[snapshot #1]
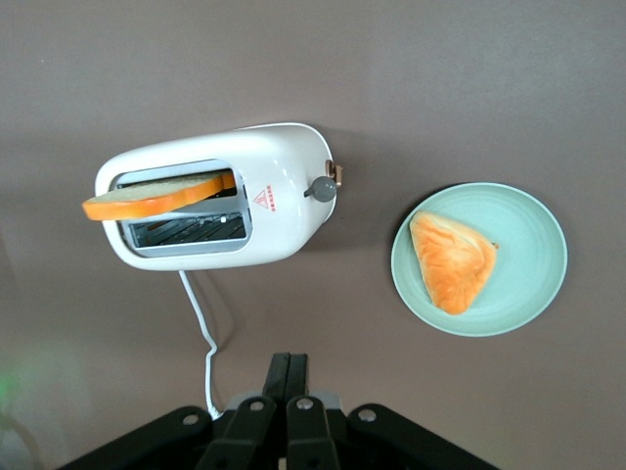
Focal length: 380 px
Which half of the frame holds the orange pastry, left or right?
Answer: right
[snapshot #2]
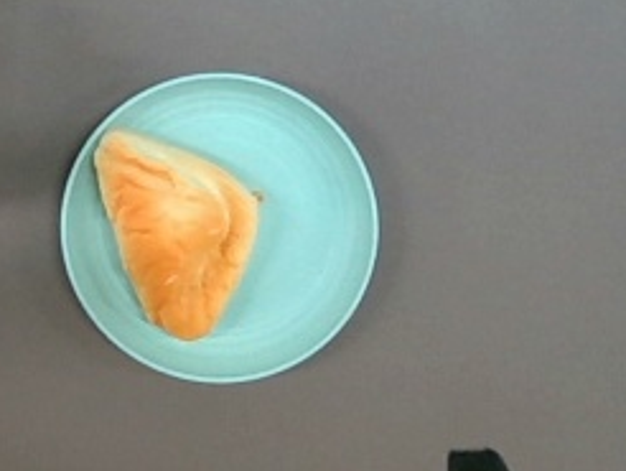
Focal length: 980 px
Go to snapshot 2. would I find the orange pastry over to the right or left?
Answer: left
